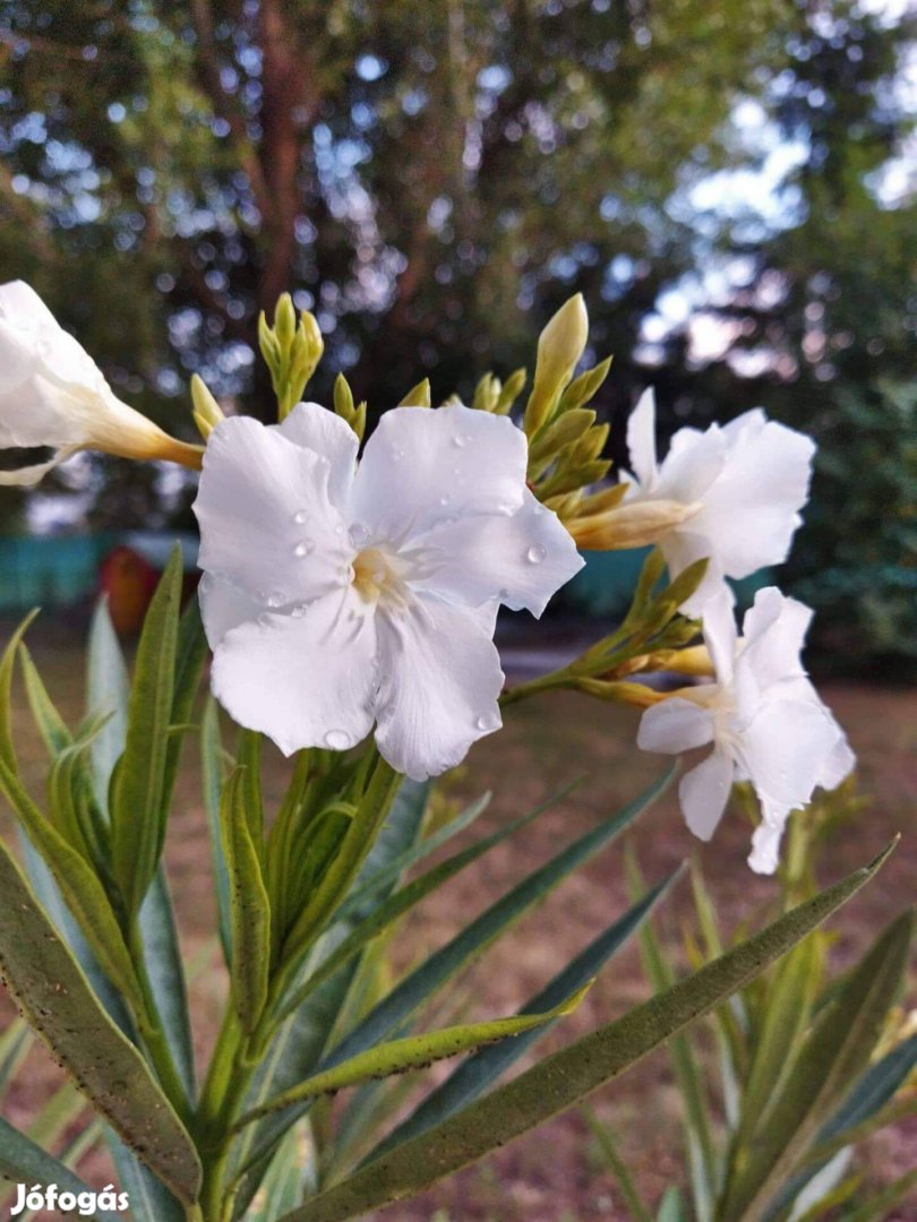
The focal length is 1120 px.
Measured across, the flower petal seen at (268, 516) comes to 0.9 in.
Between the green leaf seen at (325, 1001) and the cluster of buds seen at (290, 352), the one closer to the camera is the cluster of buds.
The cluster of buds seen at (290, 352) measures 0.4 in across.
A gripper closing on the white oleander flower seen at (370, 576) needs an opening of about 1.8 in.
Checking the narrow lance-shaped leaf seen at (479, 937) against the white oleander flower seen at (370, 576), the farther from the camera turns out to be the narrow lance-shaped leaf.
